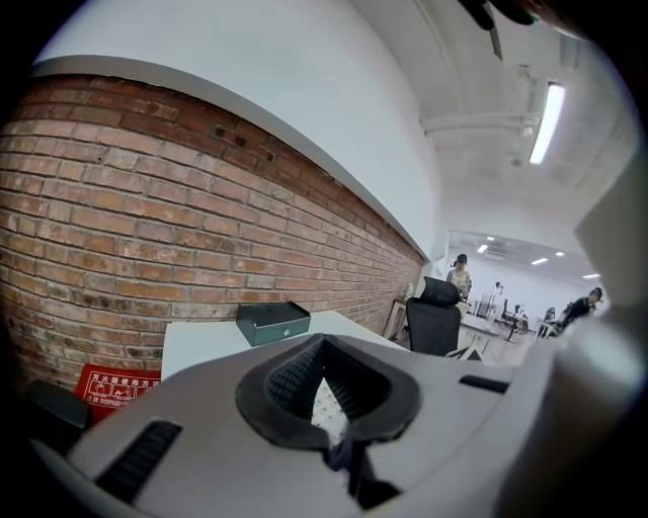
1. How far from the camera would you say point x=432, y=234 is, in millimetres?
~2165 millimetres
2. How far from the camera would you say point x=271, y=168 is, in millimetres?
~502 millimetres
3. How far from the camera would you say point x=322, y=351 is, in millimetres?
~99 millimetres
4. How far from the camera would you say point x=341, y=138 is, in millimetres?
~516 millimetres
5. How far from the camera would you say point x=453, y=239 is, in millimetres?
~4903 millimetres
